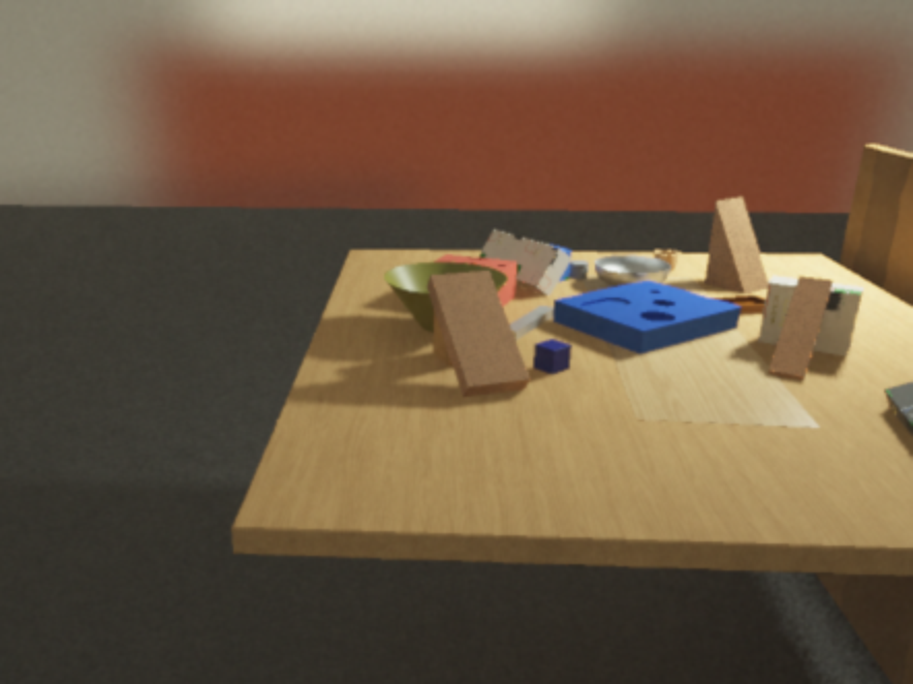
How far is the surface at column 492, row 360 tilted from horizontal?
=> 36°.
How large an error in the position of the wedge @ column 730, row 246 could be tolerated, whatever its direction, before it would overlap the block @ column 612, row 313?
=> 17 cm.
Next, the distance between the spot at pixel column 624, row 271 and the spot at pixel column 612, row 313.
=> 35 cm.
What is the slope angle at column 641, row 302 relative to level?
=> 2°.
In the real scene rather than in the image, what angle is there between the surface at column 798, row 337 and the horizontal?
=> 34°.
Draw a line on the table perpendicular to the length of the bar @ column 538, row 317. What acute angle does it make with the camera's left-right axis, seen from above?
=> 28°.
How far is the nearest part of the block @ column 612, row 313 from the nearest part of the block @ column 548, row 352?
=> 13 cm.
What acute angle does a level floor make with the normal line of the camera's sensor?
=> 19°.
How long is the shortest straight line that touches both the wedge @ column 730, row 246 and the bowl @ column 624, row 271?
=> 7 cm.
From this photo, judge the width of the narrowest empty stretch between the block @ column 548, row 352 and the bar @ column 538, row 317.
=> 10 cm.
